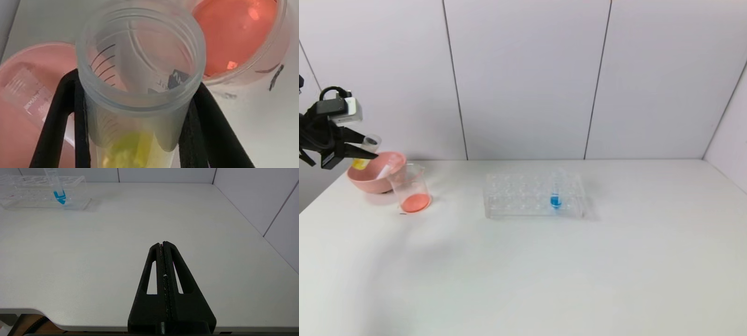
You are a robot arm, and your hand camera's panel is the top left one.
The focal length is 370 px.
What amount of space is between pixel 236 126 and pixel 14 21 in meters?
0.236

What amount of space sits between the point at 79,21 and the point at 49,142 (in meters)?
0.260

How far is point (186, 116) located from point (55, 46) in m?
0.169

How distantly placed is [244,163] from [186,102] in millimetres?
24

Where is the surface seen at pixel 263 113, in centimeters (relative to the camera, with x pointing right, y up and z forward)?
(8.1, -2.1, 28.3)

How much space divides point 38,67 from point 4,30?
0.108m

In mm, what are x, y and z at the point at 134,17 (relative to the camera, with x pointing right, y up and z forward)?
(-5, 21, 117)

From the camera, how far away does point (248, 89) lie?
0.938 feet

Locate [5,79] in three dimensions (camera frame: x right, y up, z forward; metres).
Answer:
(-0.115, 0.004, 0.284)

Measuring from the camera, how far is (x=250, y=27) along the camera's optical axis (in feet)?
0.933

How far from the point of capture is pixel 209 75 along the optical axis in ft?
0.957

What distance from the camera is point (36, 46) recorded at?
0.855ft

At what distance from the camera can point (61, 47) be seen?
0.840ft

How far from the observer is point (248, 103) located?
0.939 feet

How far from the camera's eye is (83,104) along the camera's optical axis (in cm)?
10.8

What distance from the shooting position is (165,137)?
0.112 metres

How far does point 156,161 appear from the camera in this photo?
121mm

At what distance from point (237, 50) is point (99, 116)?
200 mm
